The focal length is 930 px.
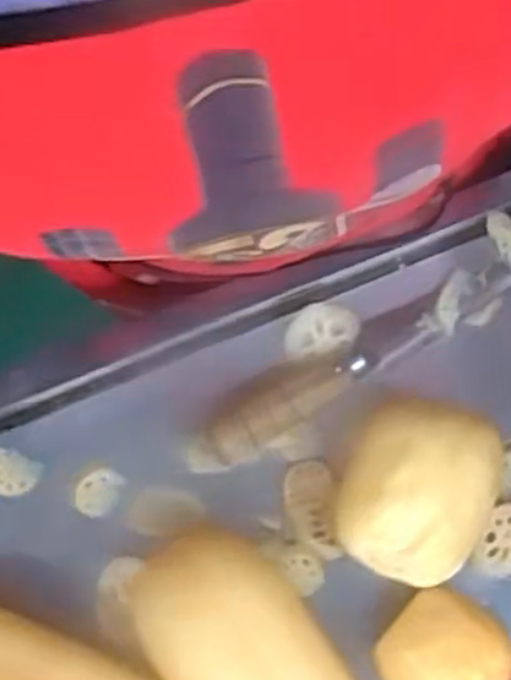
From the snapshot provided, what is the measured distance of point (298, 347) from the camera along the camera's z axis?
0.531m

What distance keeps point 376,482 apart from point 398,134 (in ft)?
0.774

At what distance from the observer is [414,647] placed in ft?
1.497

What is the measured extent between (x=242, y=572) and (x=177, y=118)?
269 mm

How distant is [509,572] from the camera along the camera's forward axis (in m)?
0.494

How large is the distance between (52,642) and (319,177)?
1.009 ft

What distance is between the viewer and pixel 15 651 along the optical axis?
0.476m

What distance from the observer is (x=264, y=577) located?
1.517 ft

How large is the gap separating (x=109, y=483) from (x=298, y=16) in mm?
339

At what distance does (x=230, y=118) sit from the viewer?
10.28 inches

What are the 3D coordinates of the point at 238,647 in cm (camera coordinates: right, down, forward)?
(-0.7, 14.5, 43.8)

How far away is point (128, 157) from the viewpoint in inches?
10.35

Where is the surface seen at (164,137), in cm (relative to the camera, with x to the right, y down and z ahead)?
(-2.4, -5.5, 26.0)

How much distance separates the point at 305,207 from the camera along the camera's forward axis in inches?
11.85

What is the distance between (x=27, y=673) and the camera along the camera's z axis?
0.470m

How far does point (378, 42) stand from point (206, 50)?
0.151 ft

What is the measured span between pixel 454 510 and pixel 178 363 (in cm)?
17.6

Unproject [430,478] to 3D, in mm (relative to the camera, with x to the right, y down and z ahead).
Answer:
(88, 69, 460)
